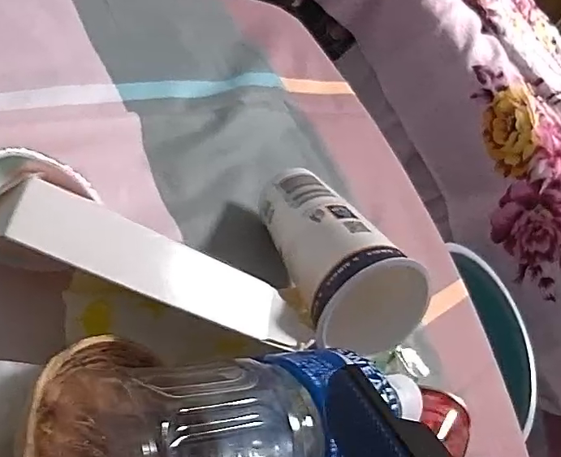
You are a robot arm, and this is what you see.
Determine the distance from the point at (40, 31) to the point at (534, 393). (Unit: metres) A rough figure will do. ~0.60 m
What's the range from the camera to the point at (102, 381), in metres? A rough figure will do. ~0.14 m
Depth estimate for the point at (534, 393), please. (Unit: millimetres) ~510 mm
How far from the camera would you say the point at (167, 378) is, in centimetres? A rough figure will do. ~14 cm
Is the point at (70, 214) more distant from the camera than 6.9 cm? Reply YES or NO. YES
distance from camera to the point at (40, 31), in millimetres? ~282 mm
